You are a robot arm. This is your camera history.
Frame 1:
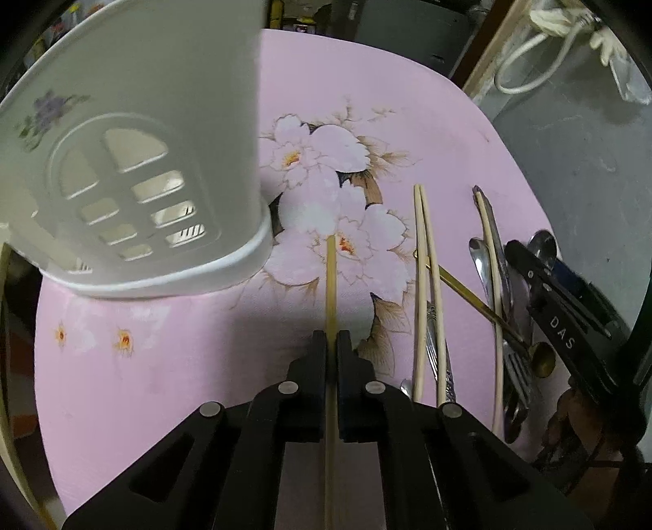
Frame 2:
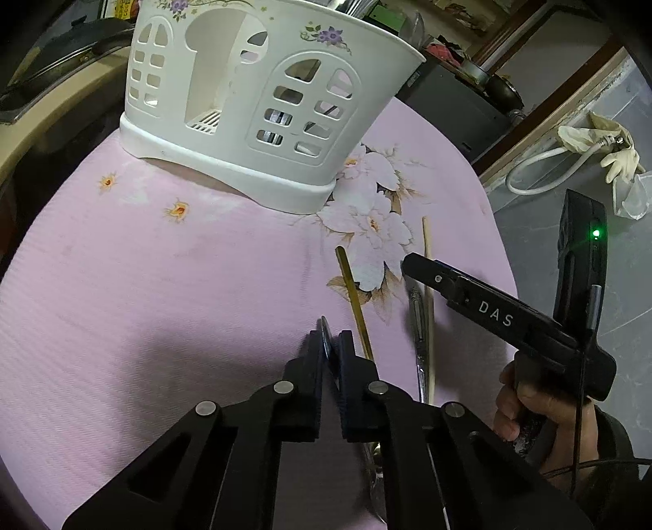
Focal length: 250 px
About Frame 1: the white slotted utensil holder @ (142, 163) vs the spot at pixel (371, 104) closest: The white slotted utensil holder @ (142, 163).
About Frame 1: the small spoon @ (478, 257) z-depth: 16.4 centimetres.
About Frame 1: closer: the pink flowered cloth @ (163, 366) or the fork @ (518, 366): The pink flowered cloth.
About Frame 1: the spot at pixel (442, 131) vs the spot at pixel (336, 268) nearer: The spot at pixel (336, 268).
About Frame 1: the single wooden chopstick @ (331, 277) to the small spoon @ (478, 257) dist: 11.5 centimetres.
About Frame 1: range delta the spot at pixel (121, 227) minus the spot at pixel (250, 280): -6.5 centimetres.
